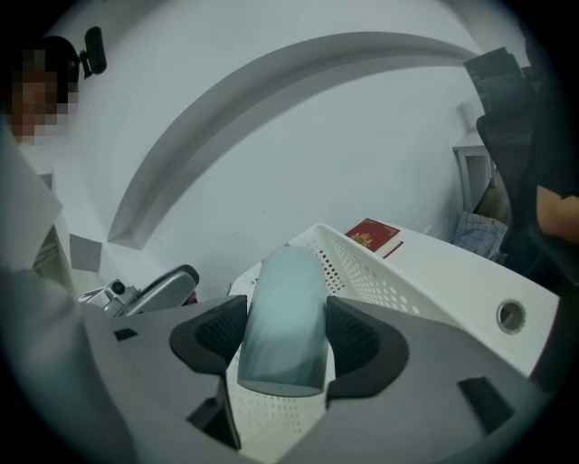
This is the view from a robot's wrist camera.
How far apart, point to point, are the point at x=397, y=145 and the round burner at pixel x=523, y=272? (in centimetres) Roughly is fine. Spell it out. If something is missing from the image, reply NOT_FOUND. NOT_FOUND
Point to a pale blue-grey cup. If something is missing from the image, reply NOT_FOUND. x=285, y=291
